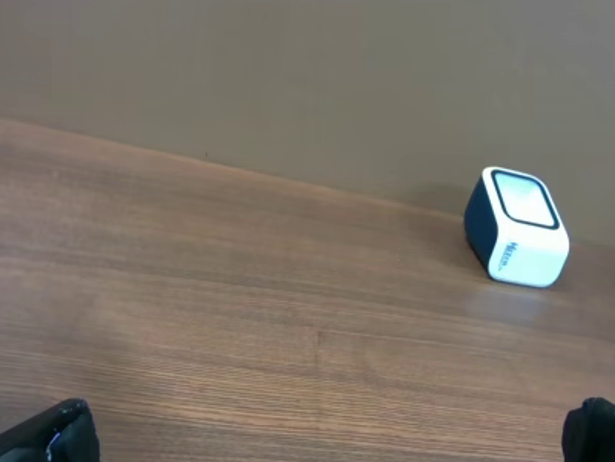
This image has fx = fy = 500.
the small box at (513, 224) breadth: 11.5cm
